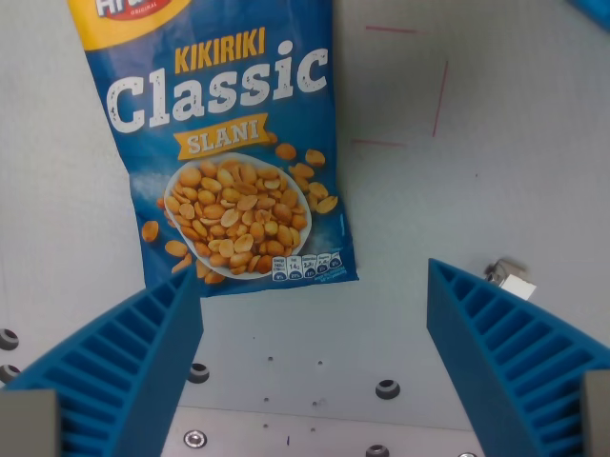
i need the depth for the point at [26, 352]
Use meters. 0.434 m
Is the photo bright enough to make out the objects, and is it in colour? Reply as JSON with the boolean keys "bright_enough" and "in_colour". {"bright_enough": true, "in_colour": true}
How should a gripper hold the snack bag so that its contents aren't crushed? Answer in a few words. Gently, by its sealed edge
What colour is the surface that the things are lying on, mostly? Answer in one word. White
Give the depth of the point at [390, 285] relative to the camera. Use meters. 0.410 m
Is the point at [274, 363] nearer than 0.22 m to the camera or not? no
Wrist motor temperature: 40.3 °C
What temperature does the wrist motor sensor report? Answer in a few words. 40.3 °C
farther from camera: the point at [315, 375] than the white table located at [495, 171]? yes
